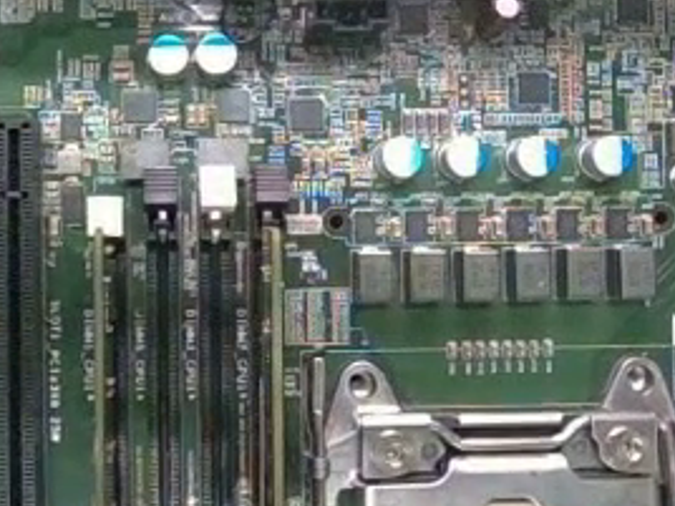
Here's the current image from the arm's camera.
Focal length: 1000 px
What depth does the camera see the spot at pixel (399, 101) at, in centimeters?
Estimated at 20.3cm.

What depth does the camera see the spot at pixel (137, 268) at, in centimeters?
Estimated at 19.4cm.

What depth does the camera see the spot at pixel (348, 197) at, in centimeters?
Estimated at 20.2cm.

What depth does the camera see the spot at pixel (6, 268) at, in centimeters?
Estimated at 19.0cm.

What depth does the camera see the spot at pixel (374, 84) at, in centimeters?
Estimated at 20.2cm.

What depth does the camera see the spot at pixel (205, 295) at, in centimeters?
Estimated at 19.6cm.

